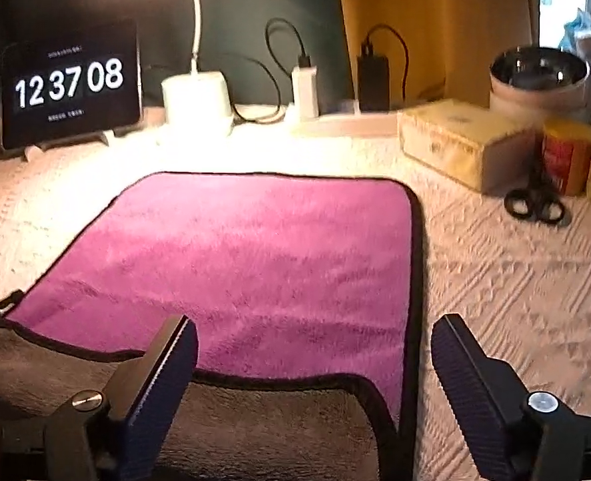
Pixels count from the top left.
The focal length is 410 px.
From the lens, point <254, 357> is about 9.0 in away.
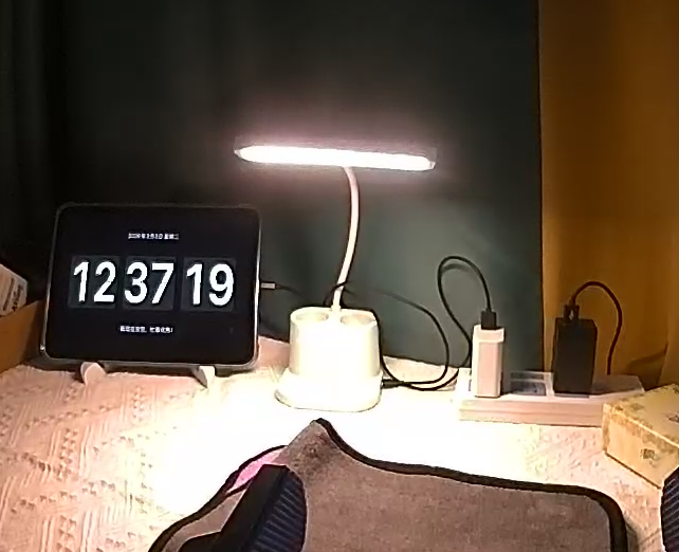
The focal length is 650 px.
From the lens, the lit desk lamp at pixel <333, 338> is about 25.9 in away.
